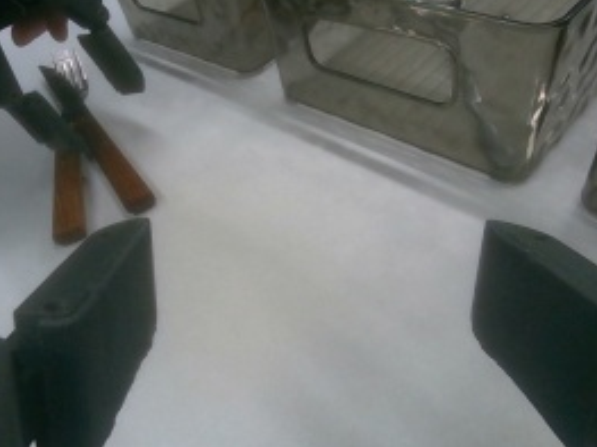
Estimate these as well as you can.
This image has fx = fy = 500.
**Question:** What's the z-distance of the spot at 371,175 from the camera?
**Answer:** 24.6cm.

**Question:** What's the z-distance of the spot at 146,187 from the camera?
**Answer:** 25.4cm.

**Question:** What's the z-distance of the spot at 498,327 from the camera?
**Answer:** 9.5cm.

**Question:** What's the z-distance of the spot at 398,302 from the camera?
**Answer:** 19.7cm.

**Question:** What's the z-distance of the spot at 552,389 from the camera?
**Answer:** 8.1cm.

